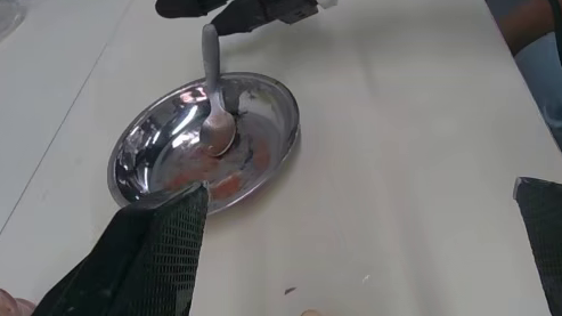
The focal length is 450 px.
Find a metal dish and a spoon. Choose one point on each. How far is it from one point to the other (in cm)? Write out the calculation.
Metal dish: at (157, 154), depth ≈ 32.6 cm
Spoon: at (218, 128), depth ≈ 33.1 cm
Offset across the image ≈ 4.7 cm
Depth offset = 33.1 − 32.6 = 0.5 cm
Distance = √(offset across the image² + depth offset²) = √(4.7² + 0.5²) = 4.7 cm
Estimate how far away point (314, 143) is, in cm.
31.2
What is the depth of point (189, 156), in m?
0.33
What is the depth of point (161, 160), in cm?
32.5
